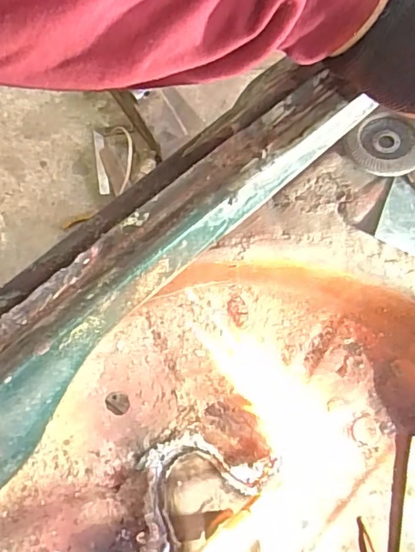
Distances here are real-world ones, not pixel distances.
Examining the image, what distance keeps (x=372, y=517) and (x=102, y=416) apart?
1.068 feet

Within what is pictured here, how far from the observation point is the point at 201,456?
1.899ft

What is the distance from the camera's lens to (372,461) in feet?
1.970

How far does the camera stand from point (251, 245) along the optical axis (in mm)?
527

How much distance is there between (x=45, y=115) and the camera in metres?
1.577

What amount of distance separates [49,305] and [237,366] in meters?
0.396

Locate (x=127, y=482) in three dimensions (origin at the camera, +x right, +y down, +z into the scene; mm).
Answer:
(-88, 230, 583)

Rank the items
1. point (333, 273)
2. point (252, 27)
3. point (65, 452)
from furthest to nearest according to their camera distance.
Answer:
point (65, 452)
point (333, 273)
point (252, 27)

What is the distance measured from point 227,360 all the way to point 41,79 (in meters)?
0.437

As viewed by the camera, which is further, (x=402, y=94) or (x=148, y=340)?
(x=148, y=340)

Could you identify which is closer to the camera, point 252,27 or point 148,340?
point 252,27

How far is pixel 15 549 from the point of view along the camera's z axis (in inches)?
22.42

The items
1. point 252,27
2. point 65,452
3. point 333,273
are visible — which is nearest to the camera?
point 252,27

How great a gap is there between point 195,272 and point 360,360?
0.232 metres

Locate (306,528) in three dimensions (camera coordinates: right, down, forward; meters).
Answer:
(0.106, 0.271, 0.556)

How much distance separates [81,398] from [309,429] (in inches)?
10.56

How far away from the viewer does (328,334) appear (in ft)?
2.078

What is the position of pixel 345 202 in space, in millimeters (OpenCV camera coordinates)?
(140, -75, 533)

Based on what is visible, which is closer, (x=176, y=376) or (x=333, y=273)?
(x=333, y=273)

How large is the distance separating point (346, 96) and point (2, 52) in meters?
0.173

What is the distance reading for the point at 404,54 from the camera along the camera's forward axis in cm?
24.4

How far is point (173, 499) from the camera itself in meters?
0.563

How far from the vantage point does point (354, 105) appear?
0.969 feet
